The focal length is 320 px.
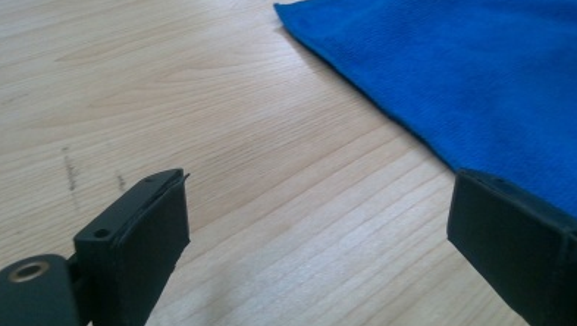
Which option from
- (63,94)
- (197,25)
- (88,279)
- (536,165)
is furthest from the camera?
(197,25)

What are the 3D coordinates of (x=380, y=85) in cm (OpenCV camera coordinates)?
(5.5, -4.6, 19.1)

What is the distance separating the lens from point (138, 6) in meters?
0.245

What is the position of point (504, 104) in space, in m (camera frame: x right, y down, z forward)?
(0.123, -0.033, 0.183)

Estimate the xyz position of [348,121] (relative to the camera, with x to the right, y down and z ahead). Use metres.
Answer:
(0.034, -0.023, 0.179)

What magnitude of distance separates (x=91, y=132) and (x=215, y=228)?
0.092 m

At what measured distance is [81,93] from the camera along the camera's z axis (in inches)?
7.39

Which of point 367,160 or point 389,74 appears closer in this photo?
point 367,160

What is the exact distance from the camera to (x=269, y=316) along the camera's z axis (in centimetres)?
11.9

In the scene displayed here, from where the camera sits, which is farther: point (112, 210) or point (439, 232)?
point (439, 232)

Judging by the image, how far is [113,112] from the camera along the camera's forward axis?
179mm

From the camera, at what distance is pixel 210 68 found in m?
0.203

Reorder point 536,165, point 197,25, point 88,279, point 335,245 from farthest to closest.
1. point 197,25
2. point 536,165
3. point 335,245
4. point 88,279

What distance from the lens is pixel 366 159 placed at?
6.46 inches

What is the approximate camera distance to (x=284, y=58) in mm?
211

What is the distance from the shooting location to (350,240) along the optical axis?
0.453 ft

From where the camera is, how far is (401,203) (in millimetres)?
149

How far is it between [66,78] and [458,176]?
0.726 ft

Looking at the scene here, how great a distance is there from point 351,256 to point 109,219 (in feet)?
0.318

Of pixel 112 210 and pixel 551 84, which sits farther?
pixel 551 84

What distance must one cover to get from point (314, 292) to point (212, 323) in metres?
0.041

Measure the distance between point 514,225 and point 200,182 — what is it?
4.87 inches

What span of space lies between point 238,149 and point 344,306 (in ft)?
0.295
